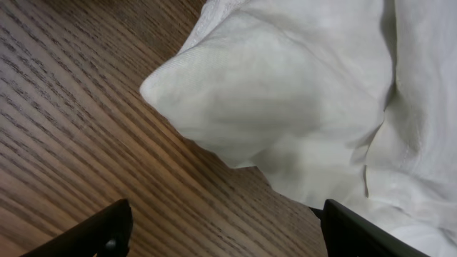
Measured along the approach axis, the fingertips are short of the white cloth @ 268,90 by 0.017 meters.
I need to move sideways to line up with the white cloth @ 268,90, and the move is 0.016 meters to the right.
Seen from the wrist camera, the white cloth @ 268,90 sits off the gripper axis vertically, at 0.046 meters up.
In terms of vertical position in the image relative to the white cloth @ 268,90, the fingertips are further down.
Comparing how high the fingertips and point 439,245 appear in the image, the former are higher.
